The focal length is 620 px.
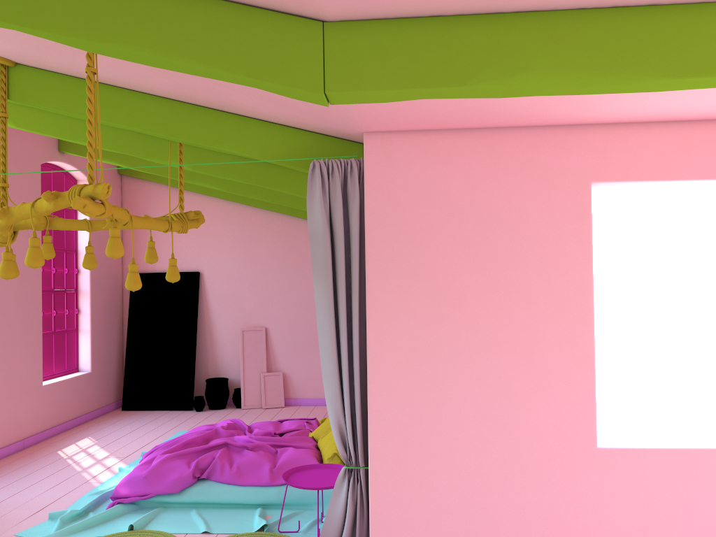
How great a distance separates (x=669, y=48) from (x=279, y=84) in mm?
1396

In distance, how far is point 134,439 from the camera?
8.00 meters

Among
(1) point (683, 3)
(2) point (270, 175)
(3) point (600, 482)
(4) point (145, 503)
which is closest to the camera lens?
(1) point (683, 3)

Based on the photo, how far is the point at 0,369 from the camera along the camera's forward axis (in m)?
7.22

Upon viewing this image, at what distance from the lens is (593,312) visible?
384cm

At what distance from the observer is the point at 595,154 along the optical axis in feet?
12.6

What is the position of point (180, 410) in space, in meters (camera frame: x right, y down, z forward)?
(-2.80, 2.12, 9.77)

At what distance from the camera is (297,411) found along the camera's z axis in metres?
9.60

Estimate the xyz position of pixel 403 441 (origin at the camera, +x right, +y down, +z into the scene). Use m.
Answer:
(0.29, 1.05, 3.93)

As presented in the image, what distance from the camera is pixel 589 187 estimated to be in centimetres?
385

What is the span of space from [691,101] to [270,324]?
7.69 meters

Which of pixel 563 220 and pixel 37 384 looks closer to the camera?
pixel 563 220

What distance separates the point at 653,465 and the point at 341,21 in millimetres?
3195

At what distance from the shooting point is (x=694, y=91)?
3.21 meters

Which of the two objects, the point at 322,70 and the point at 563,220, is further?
the point at 563,220

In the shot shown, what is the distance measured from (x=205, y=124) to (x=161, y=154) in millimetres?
2320

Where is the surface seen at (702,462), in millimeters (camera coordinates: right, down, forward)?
(2096, 1138, 3775)

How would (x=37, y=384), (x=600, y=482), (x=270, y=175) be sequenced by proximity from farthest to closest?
(x=37, y=384)
(x=270, y=175)
(x=600, y=482)

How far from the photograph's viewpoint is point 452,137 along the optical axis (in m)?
3.93

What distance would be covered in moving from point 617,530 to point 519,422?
880 millimetres

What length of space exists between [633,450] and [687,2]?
2.66 metres

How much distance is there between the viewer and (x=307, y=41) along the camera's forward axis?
229 centimetres

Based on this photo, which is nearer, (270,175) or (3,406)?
(270,175)
